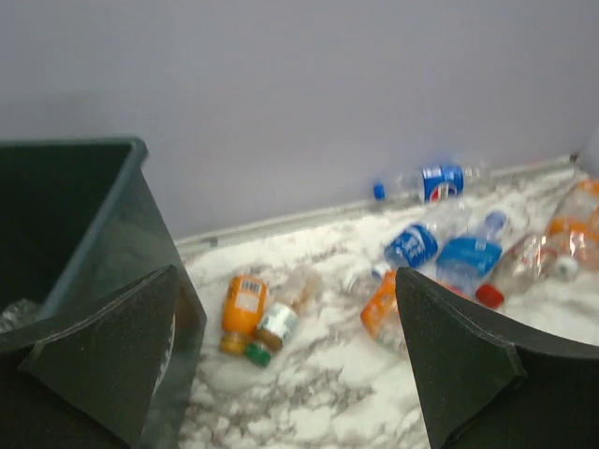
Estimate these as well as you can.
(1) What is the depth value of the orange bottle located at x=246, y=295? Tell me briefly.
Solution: Around 57.1 cm.
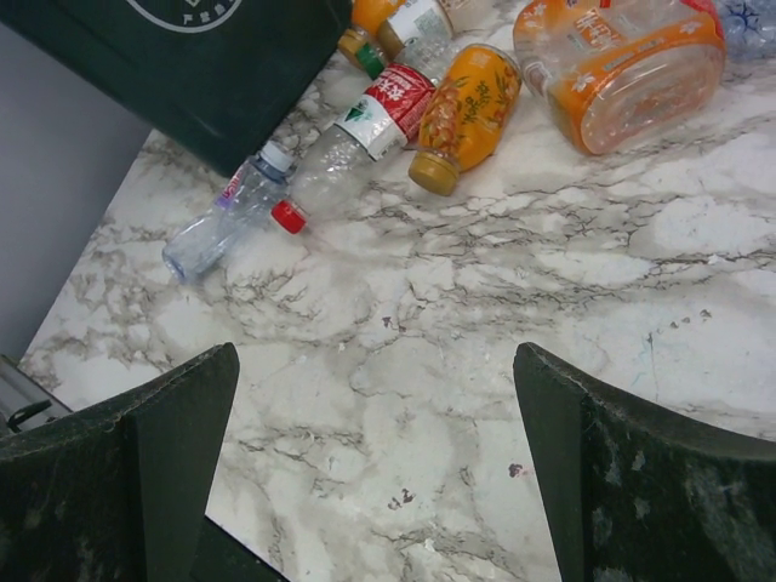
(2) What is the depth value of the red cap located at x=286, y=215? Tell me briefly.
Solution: Around 43.6 cm.
